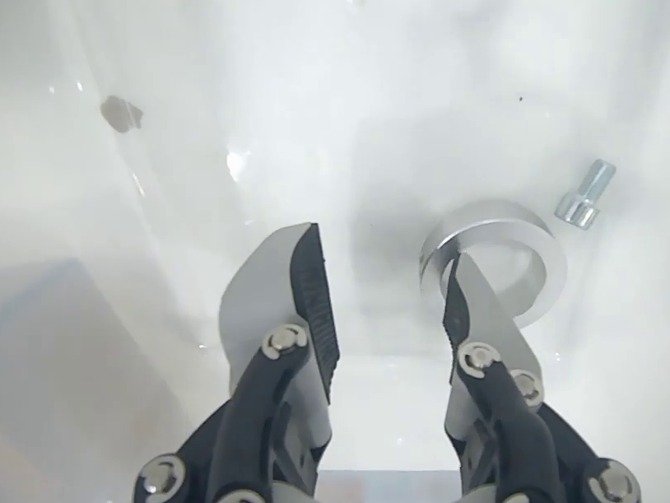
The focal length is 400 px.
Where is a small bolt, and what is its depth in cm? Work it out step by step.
Position in the image: (583, 193)
Edge pixels: (570, 224), (602, 160)
Apparent size = sqrt((602 - 570)^2 + (224 - 160)^2) = 72 px
Real size: about 2.3 cm
Distance = focal length * real size / apparent size = 400 * 2.3 / 72 = 12.8 cm
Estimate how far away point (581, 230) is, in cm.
14.1
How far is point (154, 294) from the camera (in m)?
0.157
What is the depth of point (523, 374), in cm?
8.9
